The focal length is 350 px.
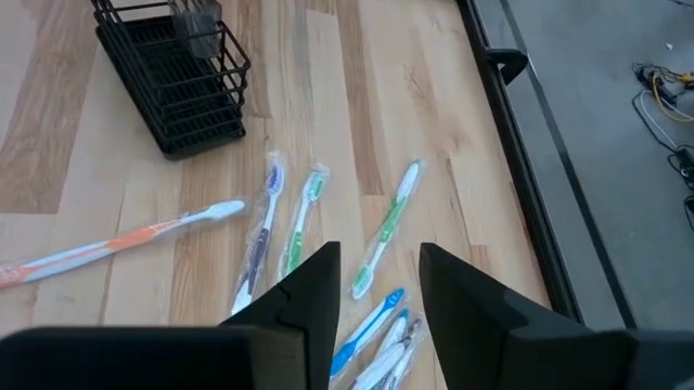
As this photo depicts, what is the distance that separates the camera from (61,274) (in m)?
0.262

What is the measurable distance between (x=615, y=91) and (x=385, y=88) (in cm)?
284.9

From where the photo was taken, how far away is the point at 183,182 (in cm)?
32.0

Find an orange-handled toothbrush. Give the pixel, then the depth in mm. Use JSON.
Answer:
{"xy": [119, 244], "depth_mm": 277}

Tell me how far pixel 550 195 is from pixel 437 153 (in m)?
1.685

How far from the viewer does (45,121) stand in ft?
0.987

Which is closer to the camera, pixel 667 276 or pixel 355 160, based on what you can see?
pixel 355 160

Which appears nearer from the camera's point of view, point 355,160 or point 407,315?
point 407,315

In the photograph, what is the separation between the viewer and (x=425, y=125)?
456mm

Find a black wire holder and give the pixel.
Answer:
[174, 75]

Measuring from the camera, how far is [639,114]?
8.164 ft

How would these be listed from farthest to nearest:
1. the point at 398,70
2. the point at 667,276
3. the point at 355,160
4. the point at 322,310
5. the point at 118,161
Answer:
1. the point at 667,276
2. the point at 398,70
3. the point at 355,160
4. the point at 118,161
5. the point at 322,310

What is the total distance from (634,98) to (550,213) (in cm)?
290.5

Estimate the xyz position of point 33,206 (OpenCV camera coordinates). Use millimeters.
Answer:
(-246, 8, 273)

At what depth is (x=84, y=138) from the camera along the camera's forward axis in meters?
0.306

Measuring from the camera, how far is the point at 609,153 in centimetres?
217.3

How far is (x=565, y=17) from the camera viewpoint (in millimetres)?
2709

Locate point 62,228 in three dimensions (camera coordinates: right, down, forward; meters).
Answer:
(-0.224, 0.026, 0.274)

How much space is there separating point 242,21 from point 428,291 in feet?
1.413
